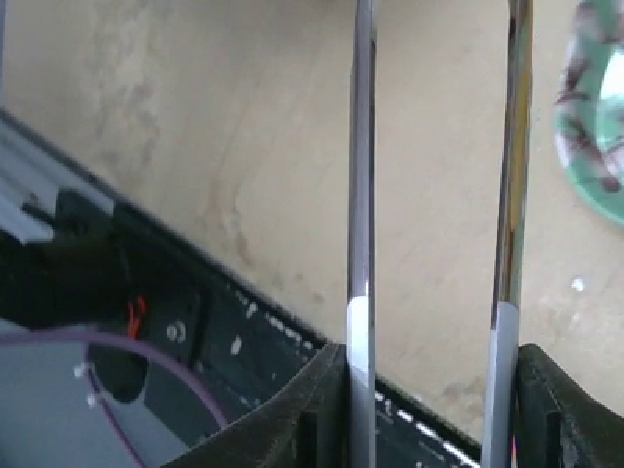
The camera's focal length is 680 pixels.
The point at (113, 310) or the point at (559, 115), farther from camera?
The point at (113, 310)
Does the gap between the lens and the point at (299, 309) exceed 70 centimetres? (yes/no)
No
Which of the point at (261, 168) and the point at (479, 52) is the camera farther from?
The point at (261, 168)
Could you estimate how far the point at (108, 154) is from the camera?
55.5 centimetres
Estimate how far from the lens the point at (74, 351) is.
60.0 centimetres
